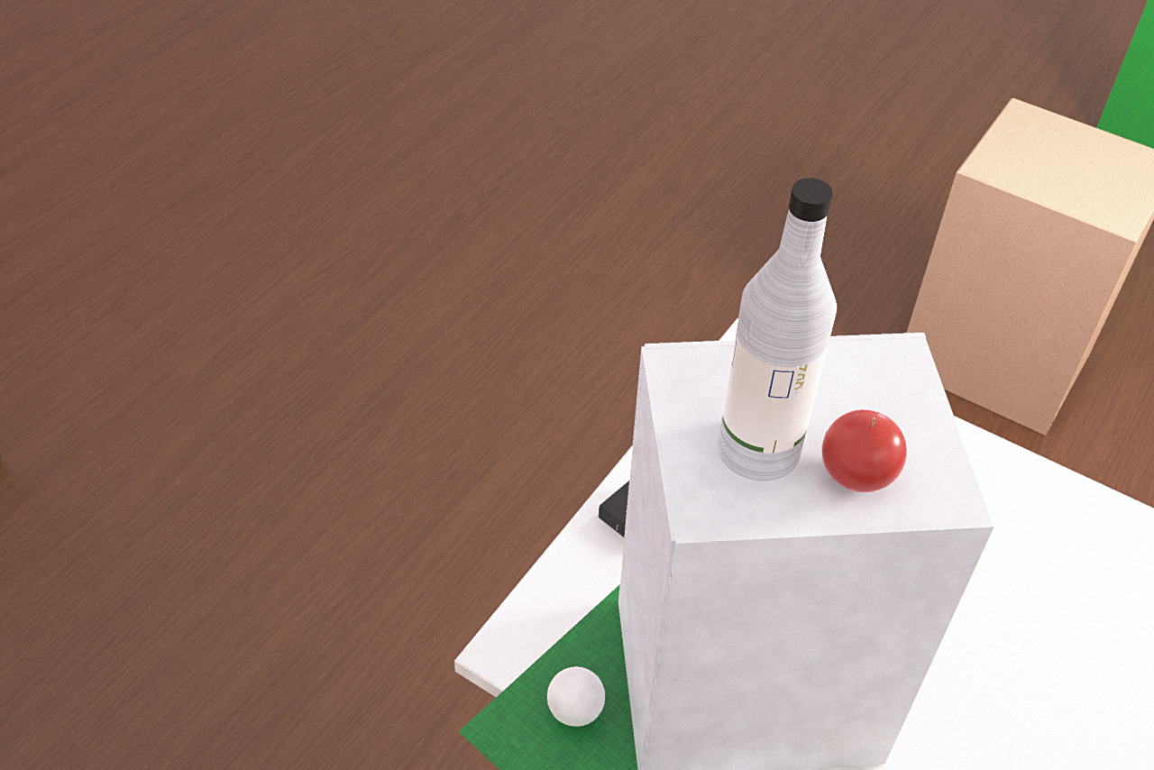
Estimate, in the real 3D scene, the distance from the bottle at (780, 345) to the ball at (576, 696). Measure in cm.
59
Estimate, in the real 3D scene, the distance from the point at (109, 349) to the point at (435, 179). Measure in cm.
98
Estimate, in the real 3D scene, the distance from the point at (279, 234) to the point at (206, 481). Measure in cm.
81
Estimate, in the real 3D scene, the distance from the point at (857, 592) to the point at (932, 406). Measure in cm.
19
I want the one farther from the camera, the bottle at (780, 345) or the ball at (576, 696).
ball
What's the range from the camera to the point at (857, 592)? Measure in cm.
117
Tell me how far into the scene the point at (435, 179) sits, measured from the camera. Measure in cm.
348
